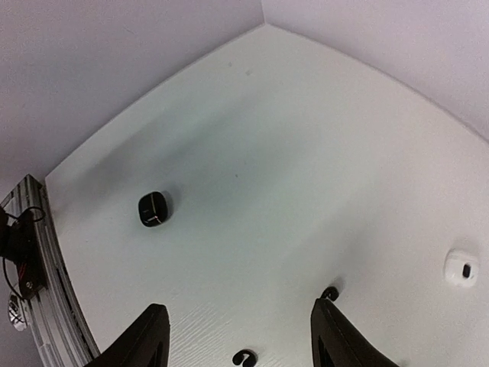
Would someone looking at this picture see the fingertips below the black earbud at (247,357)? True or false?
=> False.
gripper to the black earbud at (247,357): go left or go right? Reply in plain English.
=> Relative to the end effector, the black earbud at (247,357) falls on the right.
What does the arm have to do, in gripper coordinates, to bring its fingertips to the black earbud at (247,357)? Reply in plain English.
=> The hand-frame displacement from the fingertips to the black earbud at (247,357) is 1.1 cm right, 21.1 cm down and 8.5 cm forward.
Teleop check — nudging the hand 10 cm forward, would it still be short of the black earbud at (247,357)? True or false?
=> false
